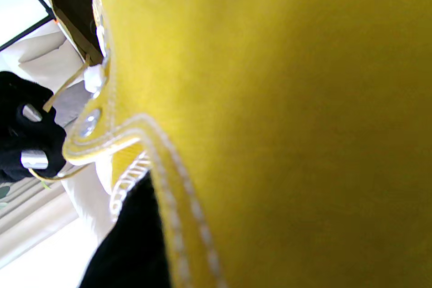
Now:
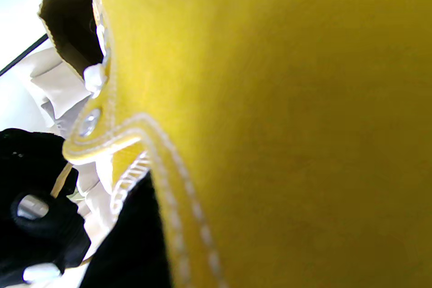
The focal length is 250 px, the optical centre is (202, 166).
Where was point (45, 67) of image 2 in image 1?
[34, 54]
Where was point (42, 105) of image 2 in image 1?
hidden
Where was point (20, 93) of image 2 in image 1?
hidden
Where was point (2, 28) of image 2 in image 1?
out of view
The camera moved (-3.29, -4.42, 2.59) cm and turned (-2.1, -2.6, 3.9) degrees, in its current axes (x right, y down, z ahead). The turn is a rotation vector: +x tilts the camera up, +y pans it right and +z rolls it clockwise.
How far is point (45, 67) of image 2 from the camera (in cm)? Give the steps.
Same point in image 1: (34, 54)
Lens distortion: small
With the camera's turn undone = (34, 54) rotated by (2.1, 2.6, -3.9) degrees = (40, 58)
Parallax in y = 58 − 67 = -9 px, too small to triangulate
Depth ≈ 81.9 cm
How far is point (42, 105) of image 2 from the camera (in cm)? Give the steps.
Same point in image 1: hidden, so can't triangulate
Depth ≈ 79.9 cm
